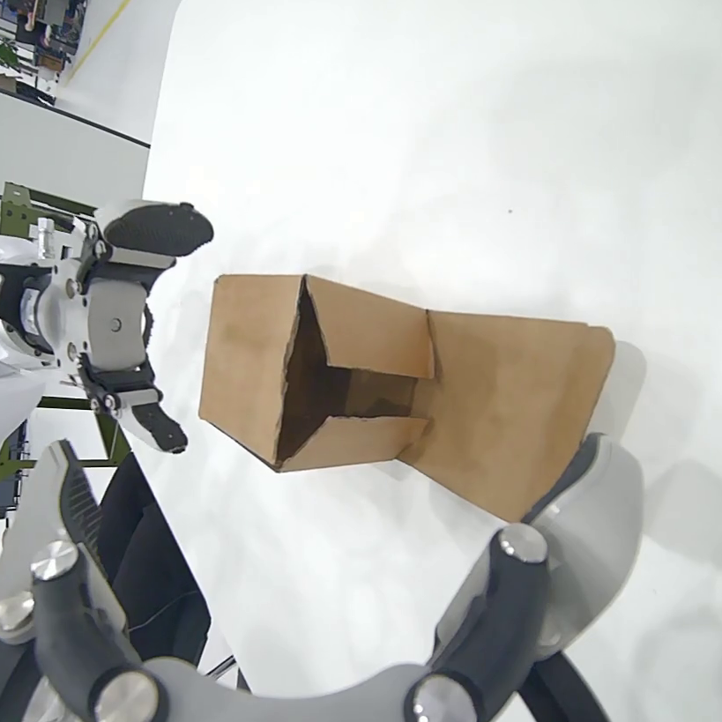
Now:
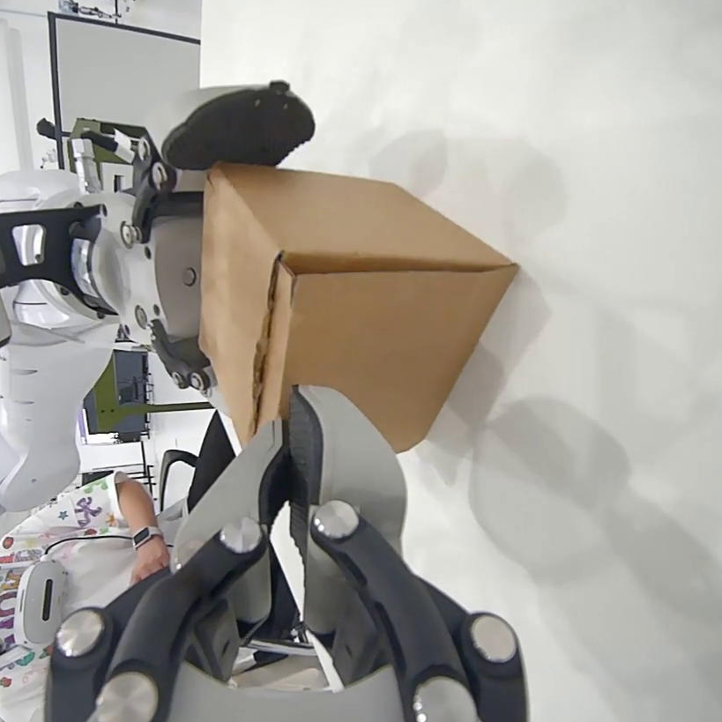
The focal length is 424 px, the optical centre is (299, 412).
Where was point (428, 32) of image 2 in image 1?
[336, 198]
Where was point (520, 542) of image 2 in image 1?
[388, 482]
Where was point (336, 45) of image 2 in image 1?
[276, 188]
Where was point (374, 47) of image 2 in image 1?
[302, 197]
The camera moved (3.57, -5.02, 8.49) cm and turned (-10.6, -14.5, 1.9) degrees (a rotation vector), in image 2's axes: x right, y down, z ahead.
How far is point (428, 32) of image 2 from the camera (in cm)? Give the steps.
Match in image 1: (336, 198)
Lens distortion: too large to triangulate
Estimated depth ≈ 15.0 cm
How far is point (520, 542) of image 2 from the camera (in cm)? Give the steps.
Match in image 1: (388, 482)
Lens distortion: too large to triangulate
Estimated depth ≈ 14.0 cm
